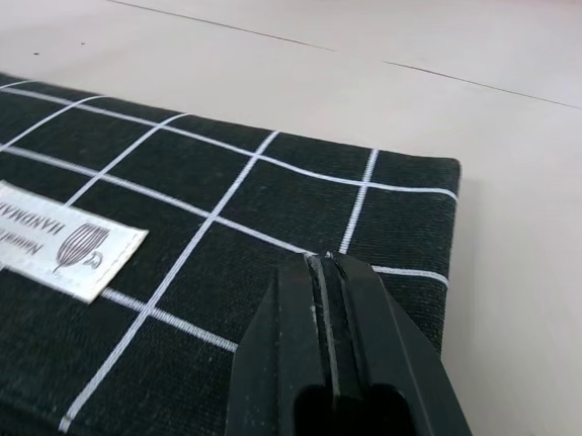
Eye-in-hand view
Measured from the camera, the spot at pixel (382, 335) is 6.4 cm away.
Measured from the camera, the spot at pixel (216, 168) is 13.5 cm away.
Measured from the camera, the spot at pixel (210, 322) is 9.4 cm away.
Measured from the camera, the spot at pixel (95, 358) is 8.6 cm away.
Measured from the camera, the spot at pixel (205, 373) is 8.4 cm away.
